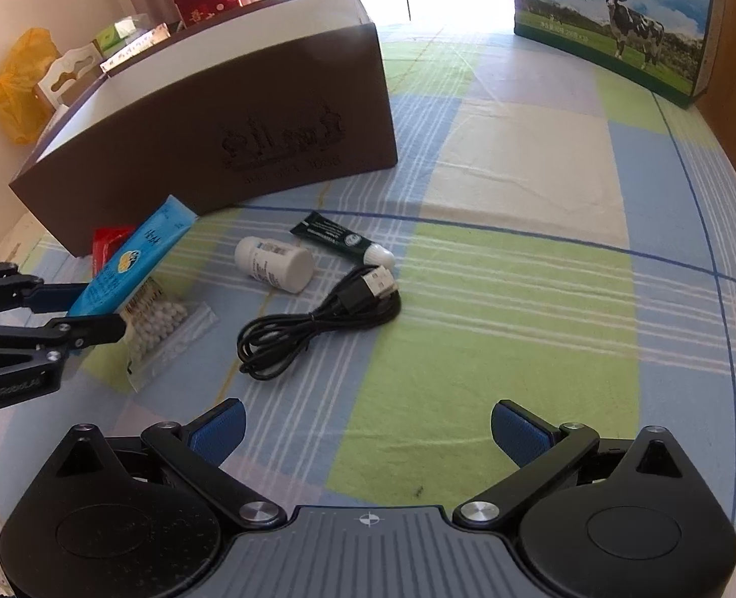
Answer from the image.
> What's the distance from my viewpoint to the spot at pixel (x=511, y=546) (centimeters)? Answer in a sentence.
The camera sees the spot at pixel (x=511, y=546) at a depth of 4.8cm.
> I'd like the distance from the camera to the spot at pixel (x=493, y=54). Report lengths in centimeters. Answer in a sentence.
As far as I can tell, the spot at pixel (x=493, y=54) is 39.1cm from the camera.
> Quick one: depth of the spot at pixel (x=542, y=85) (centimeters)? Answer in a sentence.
The spot at pixel (x=542, y=85) sits 33.2cm from the camera.
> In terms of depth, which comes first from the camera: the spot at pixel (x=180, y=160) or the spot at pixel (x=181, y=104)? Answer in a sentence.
In the comparison between the spot at pixel (x=180, y=160) and the spot at pixel (x=181, y=104), the closer to the camera is the spot at pixel (x=181, y=104).
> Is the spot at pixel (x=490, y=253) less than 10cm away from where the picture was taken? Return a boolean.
False
